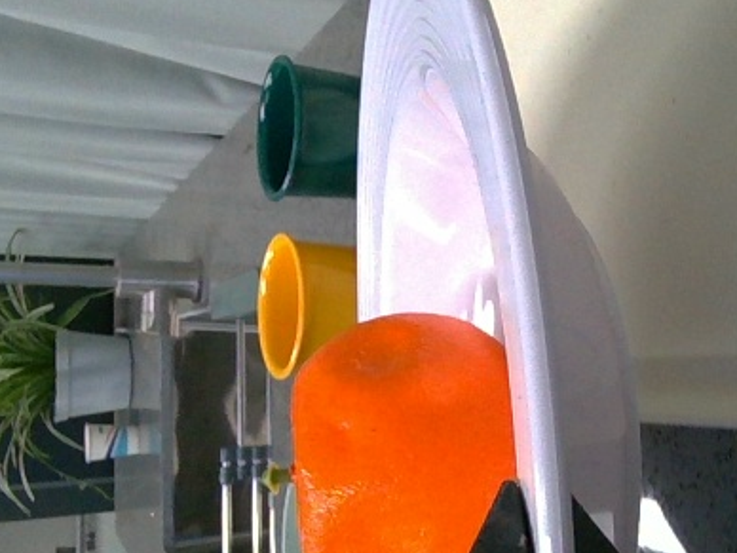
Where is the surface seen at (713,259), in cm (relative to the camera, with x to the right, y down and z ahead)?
(10.2, -0.5, 21.5)

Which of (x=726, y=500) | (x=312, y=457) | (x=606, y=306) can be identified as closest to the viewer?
(x=606, y=306)

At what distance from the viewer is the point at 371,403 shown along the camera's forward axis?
14.4 cm

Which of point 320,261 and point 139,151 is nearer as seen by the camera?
point 320,261

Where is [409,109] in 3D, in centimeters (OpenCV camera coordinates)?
(1.2, -4.6, 21.4)

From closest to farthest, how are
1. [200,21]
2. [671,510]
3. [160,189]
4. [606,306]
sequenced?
[606,306]
[671,510]
[200,21]
[160,189]

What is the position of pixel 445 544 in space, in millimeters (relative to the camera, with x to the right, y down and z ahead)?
(14, 50, 137)

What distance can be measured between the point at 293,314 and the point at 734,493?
0.832 feet

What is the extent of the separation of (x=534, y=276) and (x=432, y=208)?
0.469ft

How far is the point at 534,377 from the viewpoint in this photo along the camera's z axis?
0.08 meters

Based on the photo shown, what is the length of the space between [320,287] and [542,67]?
5.81 inches

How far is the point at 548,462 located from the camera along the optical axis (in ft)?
0.26

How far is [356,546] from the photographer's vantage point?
0.14m

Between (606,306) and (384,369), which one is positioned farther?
(384,369)

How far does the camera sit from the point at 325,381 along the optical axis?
15.1cm

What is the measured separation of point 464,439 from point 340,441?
0.02 metres

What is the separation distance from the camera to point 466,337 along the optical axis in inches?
6.20

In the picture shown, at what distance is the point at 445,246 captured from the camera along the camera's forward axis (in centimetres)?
21.9

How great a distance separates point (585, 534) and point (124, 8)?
51.8 centimetres

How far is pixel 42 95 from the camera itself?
0.68 metres

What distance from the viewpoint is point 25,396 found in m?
1.41

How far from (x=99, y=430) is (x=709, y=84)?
1.37m

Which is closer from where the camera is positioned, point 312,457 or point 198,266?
point 312,457
